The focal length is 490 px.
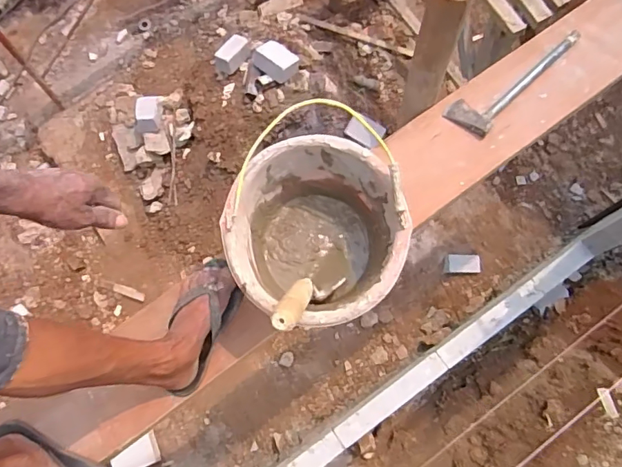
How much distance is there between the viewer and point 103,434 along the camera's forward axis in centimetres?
81.2

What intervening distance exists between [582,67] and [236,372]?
200.0 cm

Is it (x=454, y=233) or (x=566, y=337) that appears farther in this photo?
(x=454, y=233)

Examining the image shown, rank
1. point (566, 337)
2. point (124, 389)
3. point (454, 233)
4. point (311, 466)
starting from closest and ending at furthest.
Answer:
point (124, 389)
point (311, 466)
point (566, 337)
point (454, 233)

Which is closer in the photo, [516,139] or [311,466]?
[516,139]

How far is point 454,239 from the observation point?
8.397ft

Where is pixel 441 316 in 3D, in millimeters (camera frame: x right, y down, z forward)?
(647, 409, 2448)

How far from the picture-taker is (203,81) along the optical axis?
8.201 feet

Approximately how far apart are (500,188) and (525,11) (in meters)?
1.087

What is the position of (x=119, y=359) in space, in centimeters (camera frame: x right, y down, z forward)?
(-26.7, 17.6, 68.8)

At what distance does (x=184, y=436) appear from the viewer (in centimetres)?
240.8

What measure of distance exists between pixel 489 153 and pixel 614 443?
1.597 meters

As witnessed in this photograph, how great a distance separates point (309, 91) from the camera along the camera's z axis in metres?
2.391

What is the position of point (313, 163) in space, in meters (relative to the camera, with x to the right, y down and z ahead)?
(0.003, -0.115, 0.807)

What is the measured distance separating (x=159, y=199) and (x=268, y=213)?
1847mm

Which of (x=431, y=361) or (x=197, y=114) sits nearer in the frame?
(x=431, y=361)

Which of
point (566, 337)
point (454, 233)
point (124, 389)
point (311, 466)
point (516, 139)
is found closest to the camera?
point (124, 389)

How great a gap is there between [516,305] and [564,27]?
1336 millimetres

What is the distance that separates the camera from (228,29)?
2739mm

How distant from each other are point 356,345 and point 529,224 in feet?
3.570

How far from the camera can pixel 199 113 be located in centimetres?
245.9

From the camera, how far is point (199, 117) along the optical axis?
2457 mm

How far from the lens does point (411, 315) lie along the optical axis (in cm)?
248.8
